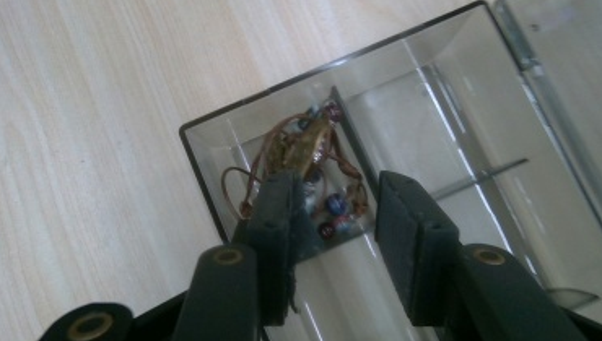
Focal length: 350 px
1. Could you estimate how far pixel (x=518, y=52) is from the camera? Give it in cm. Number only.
12.7
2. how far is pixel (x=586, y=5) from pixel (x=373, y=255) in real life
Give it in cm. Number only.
16.1
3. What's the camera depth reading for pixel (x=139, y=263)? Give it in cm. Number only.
16.6
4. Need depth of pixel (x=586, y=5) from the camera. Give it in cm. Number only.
17.2
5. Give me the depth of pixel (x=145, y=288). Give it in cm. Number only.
16.4
